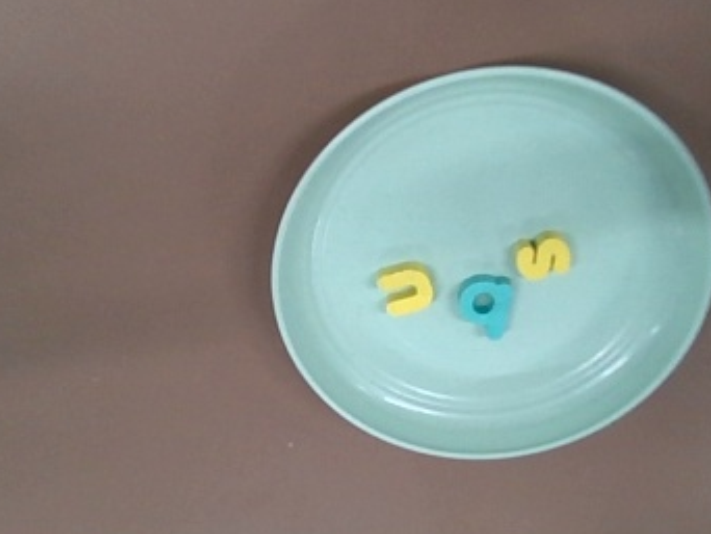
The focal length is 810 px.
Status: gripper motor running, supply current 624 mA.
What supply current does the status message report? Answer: 624 mA
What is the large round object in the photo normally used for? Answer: Serving or holding food
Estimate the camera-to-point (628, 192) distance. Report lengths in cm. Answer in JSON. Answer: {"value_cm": 35.5}
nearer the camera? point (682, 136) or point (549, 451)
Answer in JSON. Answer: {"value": "point (682, 136)"}
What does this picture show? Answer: The picture shows three small colourful letter-shaped pieces on a pale teal plate set on a brown surface.
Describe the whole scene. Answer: A pale teal plate rests on a plain brown surface, with its right edge reaching the side of the picture. Three small letter-shaped pieces lie on it: two yellow ones, resembling a U and an S, and a teal one resembling a q between them. The rest of the surface is mostly bare.
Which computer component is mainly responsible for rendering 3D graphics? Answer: The graphics card (GPU)
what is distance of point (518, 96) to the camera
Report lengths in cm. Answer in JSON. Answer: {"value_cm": 33.4}
